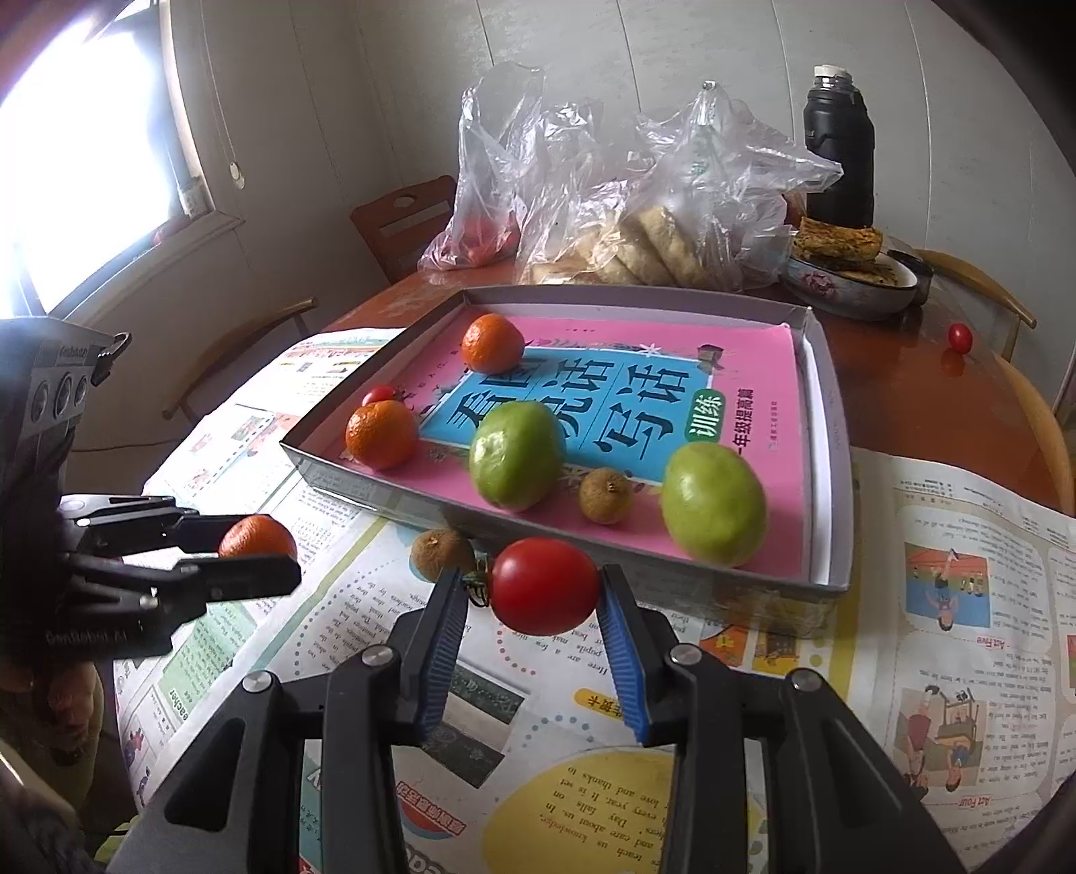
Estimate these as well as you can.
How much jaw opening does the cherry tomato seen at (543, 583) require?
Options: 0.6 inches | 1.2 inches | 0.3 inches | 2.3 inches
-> 1.2 inches
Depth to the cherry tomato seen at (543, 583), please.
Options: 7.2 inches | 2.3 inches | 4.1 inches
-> 4.1 inches
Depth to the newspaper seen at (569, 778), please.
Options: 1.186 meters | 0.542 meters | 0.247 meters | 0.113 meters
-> 0.113 meters
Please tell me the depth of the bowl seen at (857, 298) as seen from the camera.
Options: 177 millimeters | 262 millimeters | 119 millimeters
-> 262 millimeters
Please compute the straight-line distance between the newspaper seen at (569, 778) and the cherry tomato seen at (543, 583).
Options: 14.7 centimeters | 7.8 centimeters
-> 7.8 centimeters
